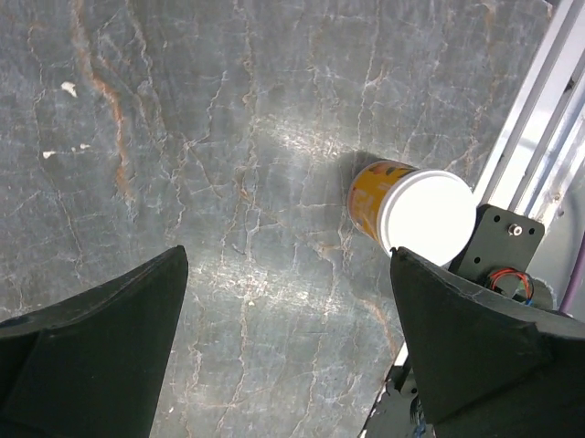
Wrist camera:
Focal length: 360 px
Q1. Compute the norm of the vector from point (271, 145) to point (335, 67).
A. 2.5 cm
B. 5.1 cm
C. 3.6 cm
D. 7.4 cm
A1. D.

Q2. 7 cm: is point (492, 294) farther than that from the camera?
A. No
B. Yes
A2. B.

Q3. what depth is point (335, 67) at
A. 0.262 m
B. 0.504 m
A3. A.

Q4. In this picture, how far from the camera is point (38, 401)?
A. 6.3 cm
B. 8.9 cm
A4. A.

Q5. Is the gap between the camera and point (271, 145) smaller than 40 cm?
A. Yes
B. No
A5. A.

